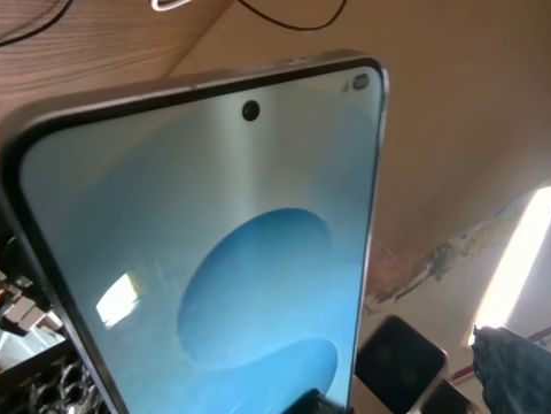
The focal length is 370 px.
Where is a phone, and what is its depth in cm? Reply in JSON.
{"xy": [186, 184], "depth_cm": 6.2}
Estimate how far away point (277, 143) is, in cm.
7.1
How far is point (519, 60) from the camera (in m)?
0.77
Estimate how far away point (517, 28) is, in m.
0.73
